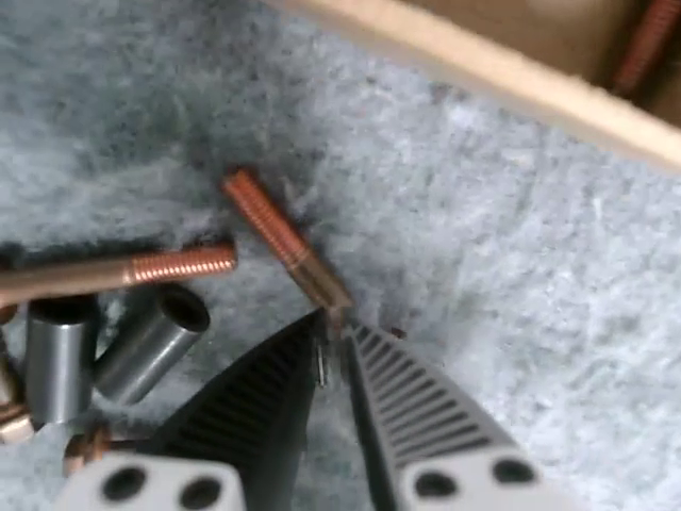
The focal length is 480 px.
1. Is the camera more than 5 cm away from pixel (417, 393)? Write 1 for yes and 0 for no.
1
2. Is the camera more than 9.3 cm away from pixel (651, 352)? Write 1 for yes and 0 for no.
1
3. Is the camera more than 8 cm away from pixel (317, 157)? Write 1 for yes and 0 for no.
1
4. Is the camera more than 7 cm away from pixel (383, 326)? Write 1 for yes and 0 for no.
1
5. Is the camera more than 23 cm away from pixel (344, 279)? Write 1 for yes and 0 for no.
0
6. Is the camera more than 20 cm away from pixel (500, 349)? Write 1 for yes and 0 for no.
0
